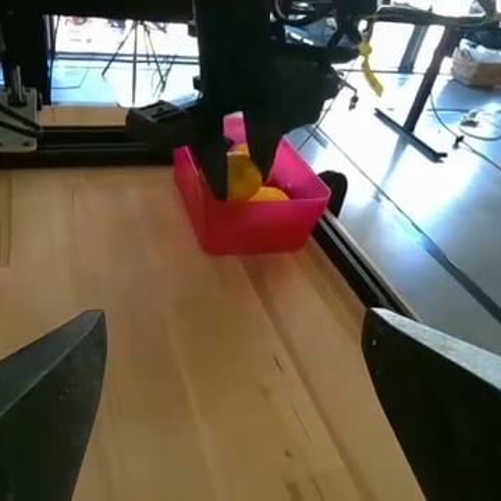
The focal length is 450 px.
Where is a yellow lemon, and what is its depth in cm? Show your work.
Pixel: (242, 174)
Edges: (244, 152), (244, 199)
Apparent span = 199 - 152 = 47 px
Actual span ≈ 4.2 cm
Distance from the camera = focal length · actual span / apparent span = 450 · 4.2 / 47 = 40.2 cm
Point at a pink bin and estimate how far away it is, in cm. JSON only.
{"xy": [240, 227], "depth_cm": 42.0}
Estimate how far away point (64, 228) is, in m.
0.45
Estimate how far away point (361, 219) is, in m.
2.23
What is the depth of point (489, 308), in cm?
179.8
